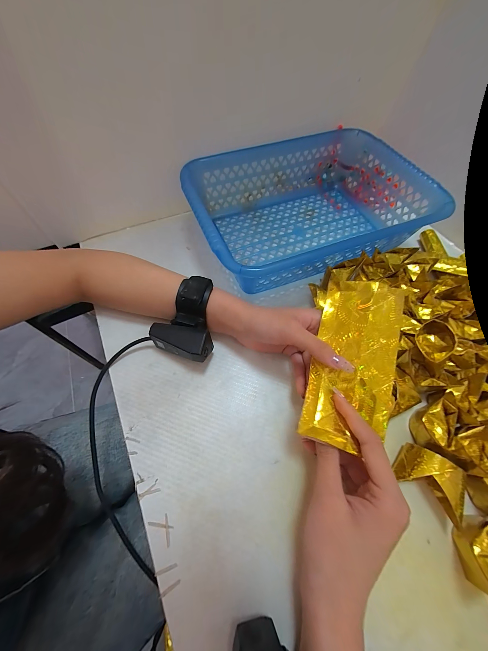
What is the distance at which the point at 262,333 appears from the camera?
236 millimetres

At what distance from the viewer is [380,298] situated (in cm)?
21.3

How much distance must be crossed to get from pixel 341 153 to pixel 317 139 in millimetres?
62

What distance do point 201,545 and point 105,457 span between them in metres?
0.18

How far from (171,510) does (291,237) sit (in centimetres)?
38.9

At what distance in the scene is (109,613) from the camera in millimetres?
254

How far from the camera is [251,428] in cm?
25.0

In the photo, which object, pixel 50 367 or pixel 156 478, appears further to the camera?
pixel 50 367

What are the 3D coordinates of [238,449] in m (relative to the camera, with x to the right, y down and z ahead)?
(-0.005, 0.128, 0.240)

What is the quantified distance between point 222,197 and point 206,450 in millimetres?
379

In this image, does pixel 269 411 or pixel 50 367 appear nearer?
pixel 269 411

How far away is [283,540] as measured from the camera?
20.6 cm

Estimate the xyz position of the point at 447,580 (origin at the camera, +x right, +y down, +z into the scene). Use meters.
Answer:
(0.172, 0.215, 0.196)

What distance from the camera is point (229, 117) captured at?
25.4 cm

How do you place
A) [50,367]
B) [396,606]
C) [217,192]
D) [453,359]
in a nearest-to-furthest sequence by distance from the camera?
[396,606], [453,359], [217,192], [50,367]

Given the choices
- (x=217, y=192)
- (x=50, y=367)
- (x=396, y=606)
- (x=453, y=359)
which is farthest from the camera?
(x=50, y=367)

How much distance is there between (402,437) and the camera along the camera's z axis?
251mm

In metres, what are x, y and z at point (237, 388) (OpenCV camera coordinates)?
(-0.008, 0.074, 0.272)

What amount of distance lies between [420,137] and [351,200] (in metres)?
0.14

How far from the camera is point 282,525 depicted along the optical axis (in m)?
0.21

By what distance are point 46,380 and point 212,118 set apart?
1.22 meters

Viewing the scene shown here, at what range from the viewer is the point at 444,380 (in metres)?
0.25

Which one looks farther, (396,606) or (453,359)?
(453,359)
